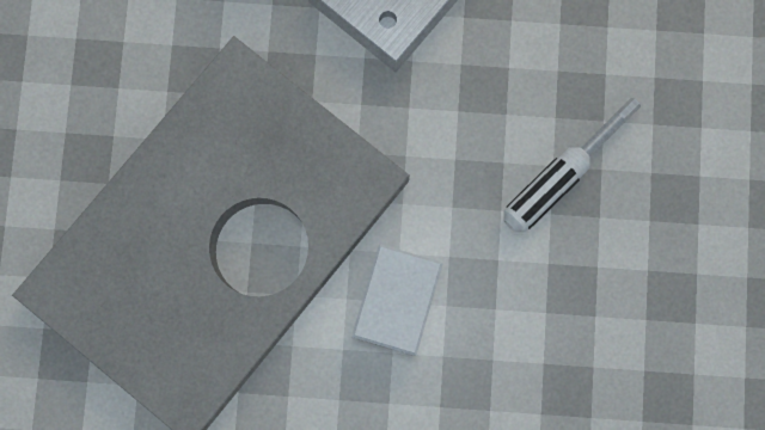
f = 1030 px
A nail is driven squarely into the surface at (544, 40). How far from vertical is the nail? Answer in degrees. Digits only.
0
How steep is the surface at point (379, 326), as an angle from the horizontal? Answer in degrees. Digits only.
0
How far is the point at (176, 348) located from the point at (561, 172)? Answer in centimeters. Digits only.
17.6
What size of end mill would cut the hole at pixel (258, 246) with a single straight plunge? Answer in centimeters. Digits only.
4.1
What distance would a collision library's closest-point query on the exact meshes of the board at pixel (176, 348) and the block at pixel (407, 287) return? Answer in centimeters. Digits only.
0.8
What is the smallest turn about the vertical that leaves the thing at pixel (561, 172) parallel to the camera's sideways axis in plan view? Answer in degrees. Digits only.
44
